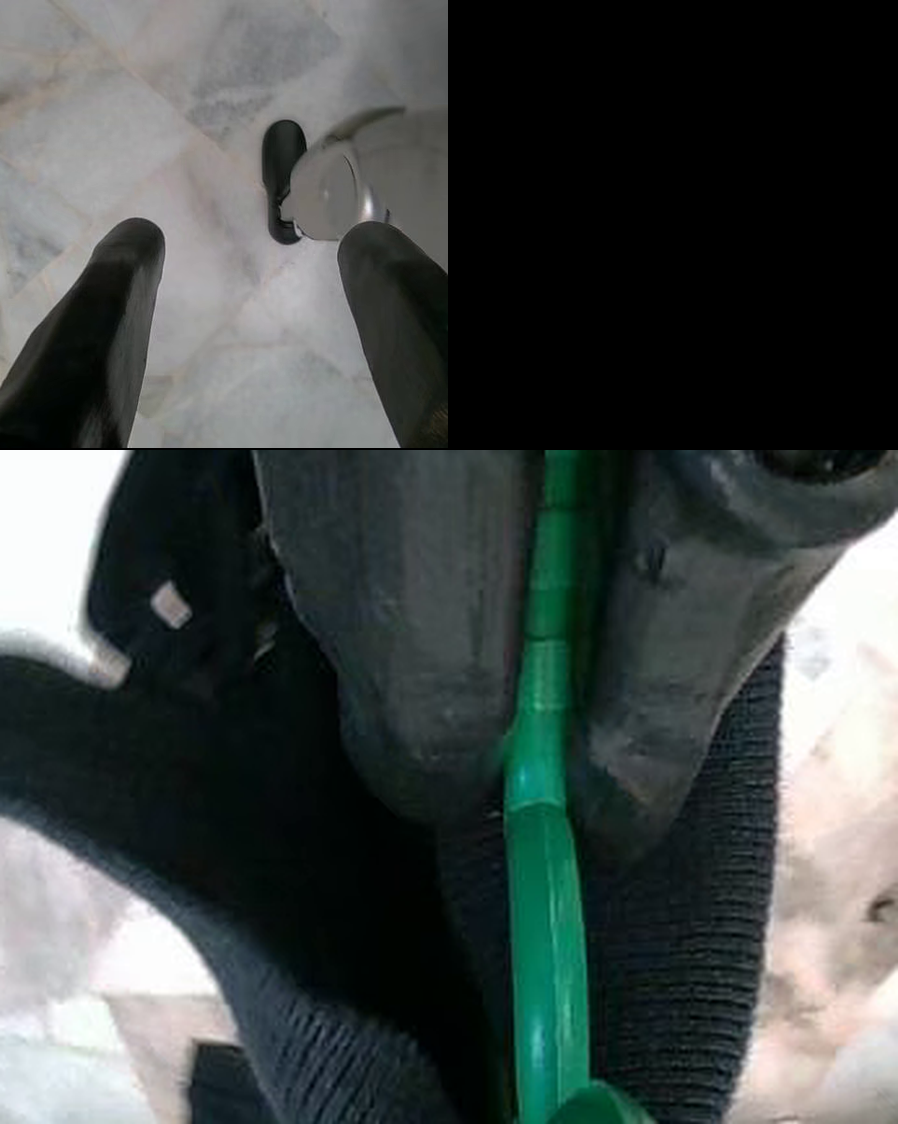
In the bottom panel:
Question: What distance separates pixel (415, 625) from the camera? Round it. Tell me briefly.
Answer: Pixel (415, 625) sits 6 cm from the camera.

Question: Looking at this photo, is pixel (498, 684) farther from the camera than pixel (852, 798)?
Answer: No.

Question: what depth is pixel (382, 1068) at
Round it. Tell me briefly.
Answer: The depth of pixel (382, 1068) is 9 cm.

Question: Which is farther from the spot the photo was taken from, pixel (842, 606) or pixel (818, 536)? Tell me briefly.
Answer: Comparing how far pixel (842, 606) and pixel (818, 536) are from the camera, the farther is pixel (842, 606).

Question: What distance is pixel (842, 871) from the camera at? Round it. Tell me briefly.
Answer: Along the camera's viewing axis, pixel (842, 871) is 106 cm out.

